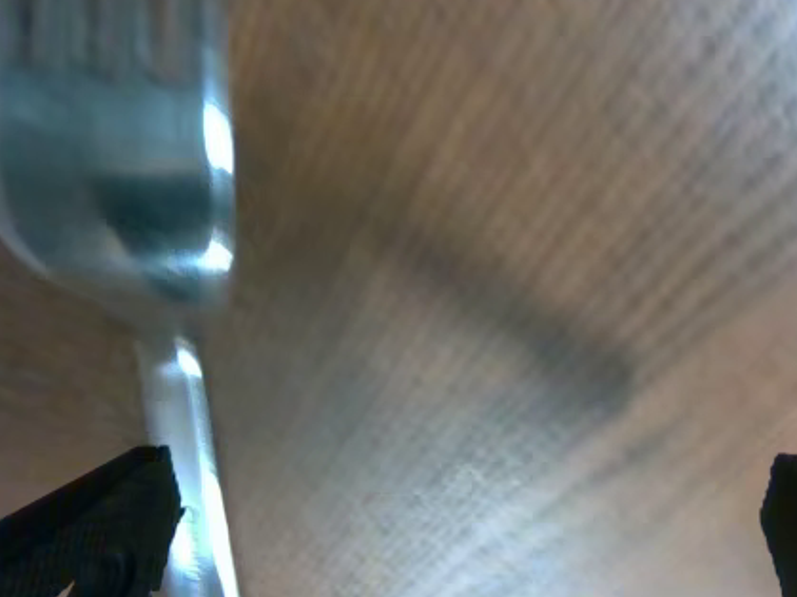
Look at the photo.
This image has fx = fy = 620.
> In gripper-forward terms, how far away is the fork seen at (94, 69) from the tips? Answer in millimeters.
9 mm.
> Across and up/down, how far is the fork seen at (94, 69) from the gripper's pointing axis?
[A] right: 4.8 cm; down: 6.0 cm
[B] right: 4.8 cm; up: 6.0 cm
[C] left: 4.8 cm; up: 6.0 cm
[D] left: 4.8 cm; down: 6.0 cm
C
